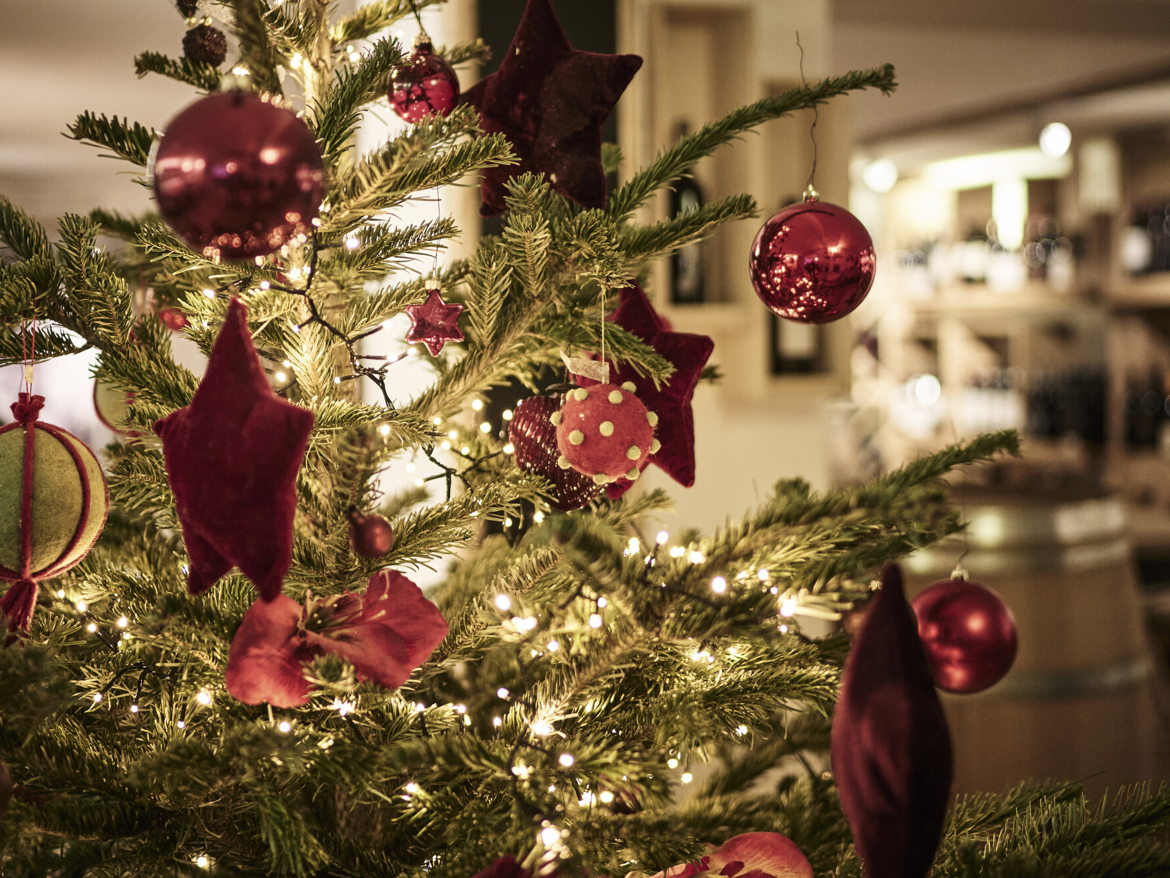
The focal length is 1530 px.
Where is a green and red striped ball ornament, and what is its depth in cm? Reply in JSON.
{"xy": [24, 505], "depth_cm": 79.6}
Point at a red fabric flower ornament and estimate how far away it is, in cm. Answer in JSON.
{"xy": [337, 630], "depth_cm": 77.2}
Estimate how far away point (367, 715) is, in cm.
81.8
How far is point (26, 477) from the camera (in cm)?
80.1
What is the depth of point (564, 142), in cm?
87.0
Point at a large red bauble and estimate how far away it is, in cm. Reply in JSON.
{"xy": [237, 176], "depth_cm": 65.1}
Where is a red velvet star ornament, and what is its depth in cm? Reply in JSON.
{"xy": [234, 467], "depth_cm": 70.2}
